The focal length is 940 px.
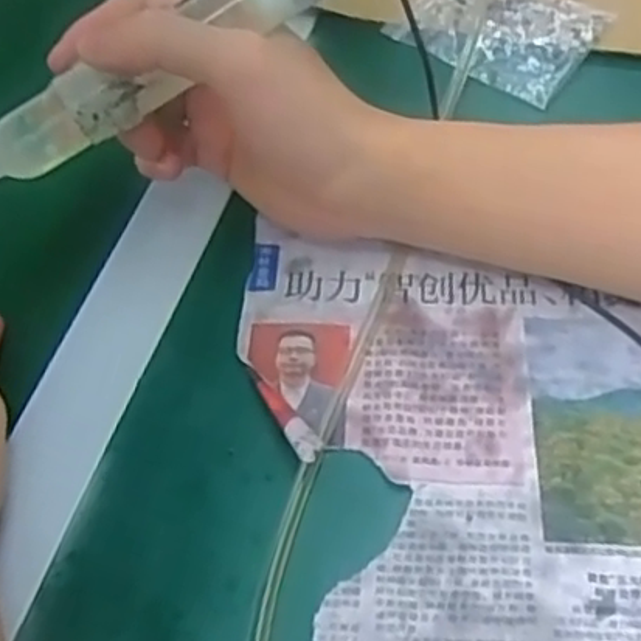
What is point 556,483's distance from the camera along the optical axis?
1.090 ft

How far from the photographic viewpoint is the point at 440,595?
31.1 cm

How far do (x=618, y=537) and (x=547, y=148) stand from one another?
0.143 meters

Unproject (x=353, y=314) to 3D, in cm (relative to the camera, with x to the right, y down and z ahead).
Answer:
(1.3, -0.3, 38.1)

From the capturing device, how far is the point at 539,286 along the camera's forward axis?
0.381 m

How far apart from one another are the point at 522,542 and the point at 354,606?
0.198 ft

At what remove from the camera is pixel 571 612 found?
0.306 meters

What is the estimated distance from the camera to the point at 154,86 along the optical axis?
13.76 inches

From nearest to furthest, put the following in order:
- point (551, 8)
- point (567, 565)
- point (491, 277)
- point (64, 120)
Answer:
point (567, 565) < point (64, 120) < point (491, 277) < point (551, 8)

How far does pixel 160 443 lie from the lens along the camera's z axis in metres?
0.352

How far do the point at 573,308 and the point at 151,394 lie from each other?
0.170m

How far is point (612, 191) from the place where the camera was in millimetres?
340

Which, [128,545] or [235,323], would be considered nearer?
[128,545]

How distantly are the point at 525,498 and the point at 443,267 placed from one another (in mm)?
106

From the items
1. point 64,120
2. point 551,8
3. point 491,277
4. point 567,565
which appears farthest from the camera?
point 551,8

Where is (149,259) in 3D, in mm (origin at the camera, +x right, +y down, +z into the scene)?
(-74, -26, 404)

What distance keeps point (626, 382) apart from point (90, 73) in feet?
0.756

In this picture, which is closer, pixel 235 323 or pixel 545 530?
pixel 545 530

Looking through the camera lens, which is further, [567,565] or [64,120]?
[64,120]

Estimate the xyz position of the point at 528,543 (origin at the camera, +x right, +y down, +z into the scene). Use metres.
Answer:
(0.070, 0.075, 0.320)

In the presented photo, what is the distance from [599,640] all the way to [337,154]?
189mm

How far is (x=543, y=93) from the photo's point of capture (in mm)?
446

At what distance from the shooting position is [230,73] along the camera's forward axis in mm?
330
